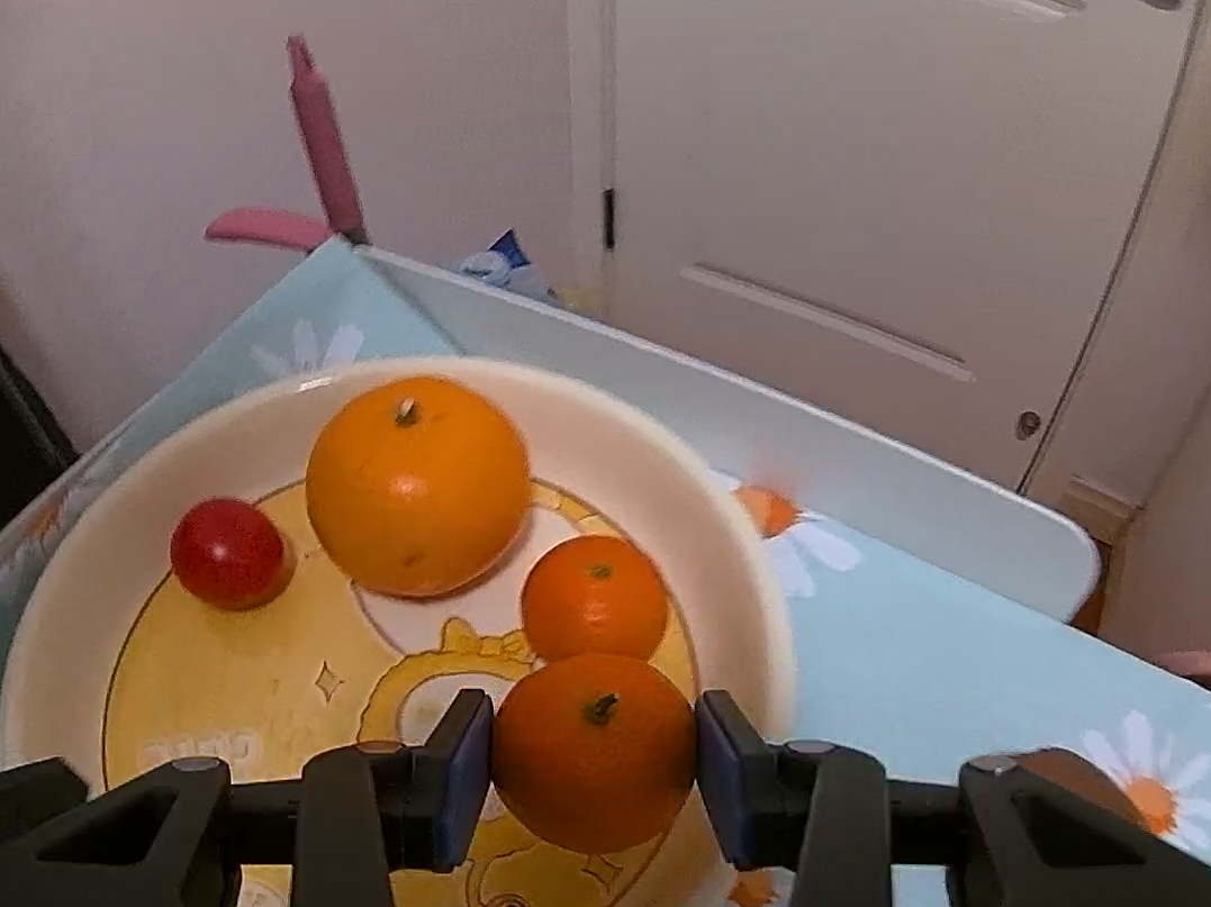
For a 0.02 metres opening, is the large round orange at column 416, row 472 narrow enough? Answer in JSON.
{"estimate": false}
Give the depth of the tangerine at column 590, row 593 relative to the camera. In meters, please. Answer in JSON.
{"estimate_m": 0.197}
